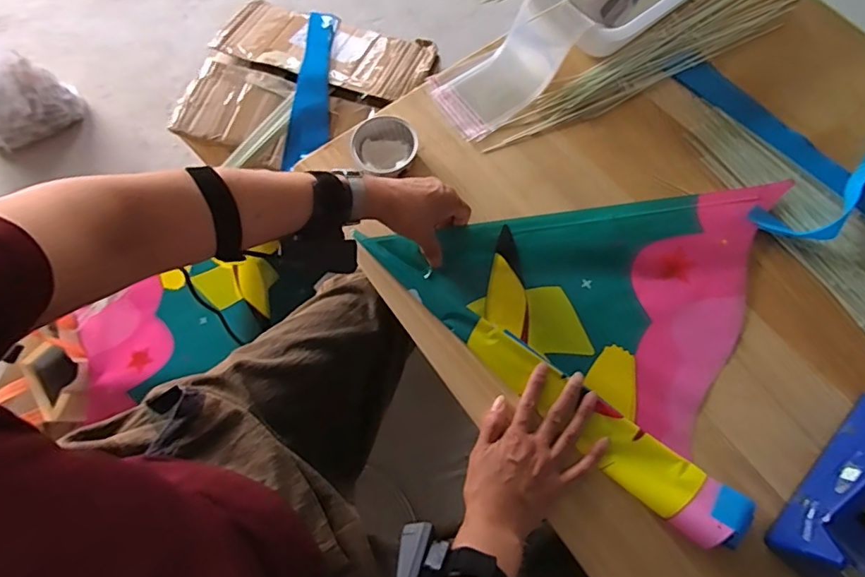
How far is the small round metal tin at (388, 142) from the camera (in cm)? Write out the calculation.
Opposite edges: (350, 146), (418, 146)
True span ≈ 8.7 cm
Apparent span = 418 − 350 = 68 px
Focal length ≈ 510 px
Distance = focal length × true span / apparent span = 510 × 8.7 / 68 = 65.2 cm
